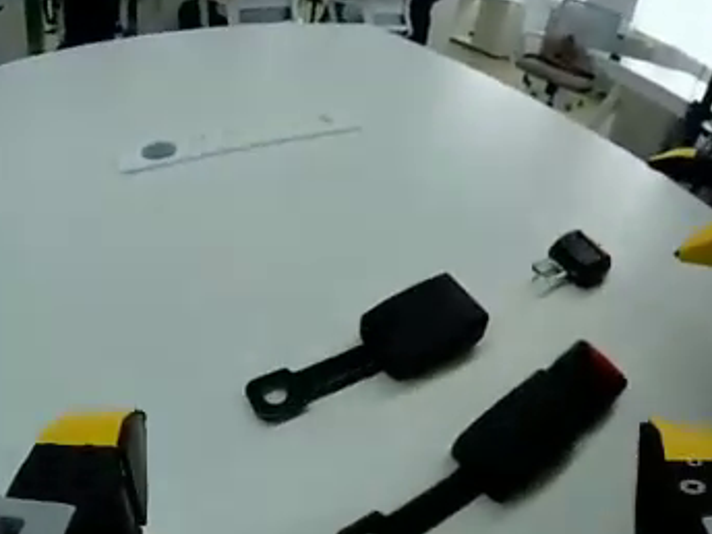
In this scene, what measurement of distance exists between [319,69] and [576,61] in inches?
93.66

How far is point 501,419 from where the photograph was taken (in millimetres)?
219

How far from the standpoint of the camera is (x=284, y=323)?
287 millimetres

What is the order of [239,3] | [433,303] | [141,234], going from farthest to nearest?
1. [239,3]
2. [141,234]
3. [433,303]

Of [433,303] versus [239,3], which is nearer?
[433,303]

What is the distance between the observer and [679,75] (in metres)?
2.07

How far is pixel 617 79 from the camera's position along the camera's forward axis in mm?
1651

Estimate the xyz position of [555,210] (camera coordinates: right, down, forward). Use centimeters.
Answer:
(22.2, -6.0, 45.0)

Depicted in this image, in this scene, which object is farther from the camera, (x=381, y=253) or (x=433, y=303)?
(x=381, y=253)

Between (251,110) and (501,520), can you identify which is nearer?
(501,520)

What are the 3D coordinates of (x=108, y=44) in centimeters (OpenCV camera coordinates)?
(-52.6, -44.0, 71.8)

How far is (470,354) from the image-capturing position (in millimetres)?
289

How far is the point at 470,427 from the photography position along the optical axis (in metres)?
0.22

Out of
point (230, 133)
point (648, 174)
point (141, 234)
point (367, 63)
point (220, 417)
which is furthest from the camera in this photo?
point (367, 63)

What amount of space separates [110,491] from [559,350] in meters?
0.30

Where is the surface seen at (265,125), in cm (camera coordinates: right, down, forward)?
(-11.1, -16.8, 50.1)

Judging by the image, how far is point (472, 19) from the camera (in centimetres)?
390.3

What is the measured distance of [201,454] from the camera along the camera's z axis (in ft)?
0.69

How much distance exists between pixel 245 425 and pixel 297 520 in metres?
0.06

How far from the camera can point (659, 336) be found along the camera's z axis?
0.32 metres

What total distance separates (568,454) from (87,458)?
255mm

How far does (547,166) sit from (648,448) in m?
0.51

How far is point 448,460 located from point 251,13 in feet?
8.94
